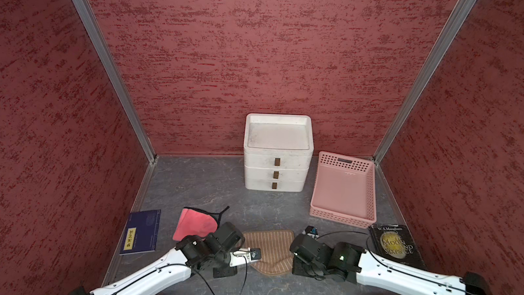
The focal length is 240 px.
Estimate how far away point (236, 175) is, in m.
1.16
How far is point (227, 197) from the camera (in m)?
1.08
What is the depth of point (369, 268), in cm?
50.6
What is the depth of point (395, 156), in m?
1.14
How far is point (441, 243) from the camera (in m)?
0.85
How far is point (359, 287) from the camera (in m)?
0.83
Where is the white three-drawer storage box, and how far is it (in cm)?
(278, 148), 91.5 cm
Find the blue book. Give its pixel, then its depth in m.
(141, 235), 0.943 m
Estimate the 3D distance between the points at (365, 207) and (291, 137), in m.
0.46
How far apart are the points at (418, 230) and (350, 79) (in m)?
0.68
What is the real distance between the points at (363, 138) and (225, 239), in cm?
92.6
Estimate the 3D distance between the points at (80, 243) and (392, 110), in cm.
131.7
